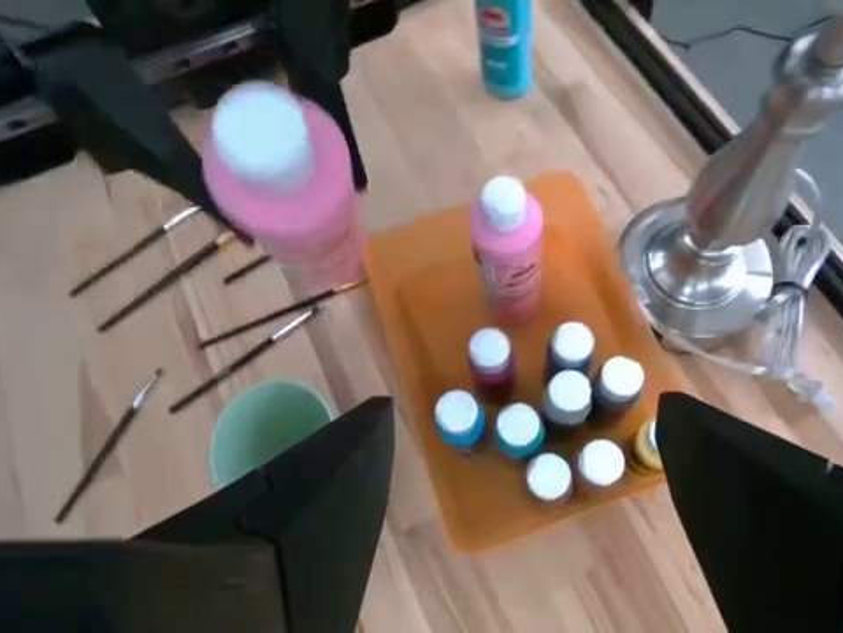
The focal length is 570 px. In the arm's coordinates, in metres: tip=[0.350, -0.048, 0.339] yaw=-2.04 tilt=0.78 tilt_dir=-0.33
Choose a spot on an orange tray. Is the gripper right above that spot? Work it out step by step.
Orange tray: at (425, 287)
Going straight down, the gripper lands at: (559, 528)
Error right in the image ≈ -0.109 m
Error up in the image ≈ 0.202 m
Image right, in the arm's axes = (cos(yaw), sin(yaw)) = (cos(-2.04), sin(-2.04)) = (-0.452, -0.892)
Image up, in the arm's axes = (-sin(yaw), cos(yaw)) = (0.892, -0.452)
Move = error right · image right + error up · image up = -0.109 · (-0.452, -0.892) + 0.202 · (0.892, -0.452) = (0.229, 0.006) m
New position = tip + move = (0.350, -0.048) + (0.229, 0.006) = (0.579, -0.042) m
Length of the move = √(0.229² + 0.006²) = 0.229 m
Lined up (within 0.02 m)? 0.229 ≥ 0.02, so no
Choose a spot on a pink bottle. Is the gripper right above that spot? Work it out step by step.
Pink bottle: at (273, 152)
Going straight down, the gripper lands at: (559, 528)
Error right in the image ≈ -0.078 m
Error up in the image ≈ 0.087 m
Image right, in the arm's axes = (cos(yaw), sin(yaw)) = (cos(-2.04), sin(-2.04)) = (-0.452, -0.892)
Image up, in the arm's axes = (-sin(yaw), cos(yaw)) = (0.892, -0.452)
Move = error right · image right + error up · image up = -0.078 · (-0.452, -0.892) + 0.087 · (0.892, -0.452) = (0.113, 0.030) m
New position = tip + move = (0.350, -0.048) + (0.113, 0.030) = (0.463, -0.018) m
Length of the move = √(0.113² + 0.030²) = 0.117 m
Lined up (within 0.02 m)? 0.117 ≥ 0.02, so no
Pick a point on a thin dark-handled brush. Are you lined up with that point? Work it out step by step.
Thin dark-handled brush: at (288, 327)
Going straight down, the gripper lands at: (559, 528)
Error right in the image ≈ -0.229 m
Error up in the image ≈ 0.164 m
Image right, in the arm's axes = (cos(yaw), sin(yaw)) = (cos(-2.04), sin(-2.04)) = (-0.452, -0.892)
Image up, in the arm's axes = (-sin(yaw), cos(yaw)) = (0.892, -0.452)
Move = error right · image right + error up · image up = -0.229 · (-0.452, -0.892) + 0.164 · (0.892, -0.452) = (0.250, 0.130) m
New position = tip + move = (0.350, -0.048) + (0.250, 0.130) = (0.600, 0.082) m
Length of the move = √(0.250² + 0.130²) = 0.282 m
Lined up (within 0.02 m)? 0.282 ≥ 0.02, so no
